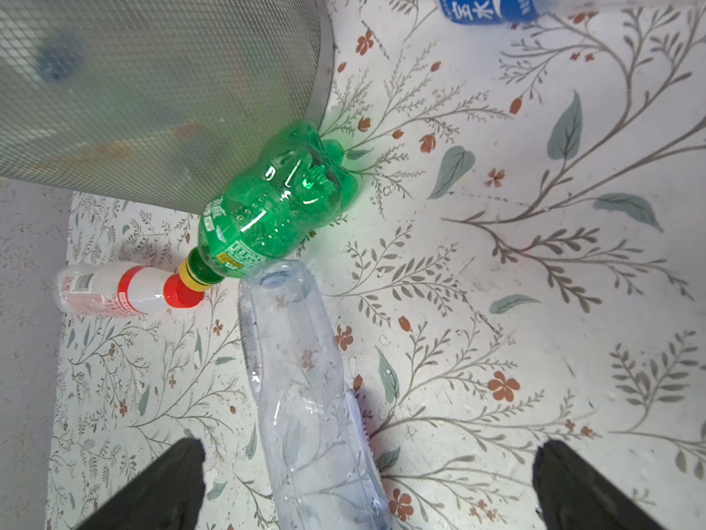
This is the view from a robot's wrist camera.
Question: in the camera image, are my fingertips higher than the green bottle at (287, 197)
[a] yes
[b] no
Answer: b

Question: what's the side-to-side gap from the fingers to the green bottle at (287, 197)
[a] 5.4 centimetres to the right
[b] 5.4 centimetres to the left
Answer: b

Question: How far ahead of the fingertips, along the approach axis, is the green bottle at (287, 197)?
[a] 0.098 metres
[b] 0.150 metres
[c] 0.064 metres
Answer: b

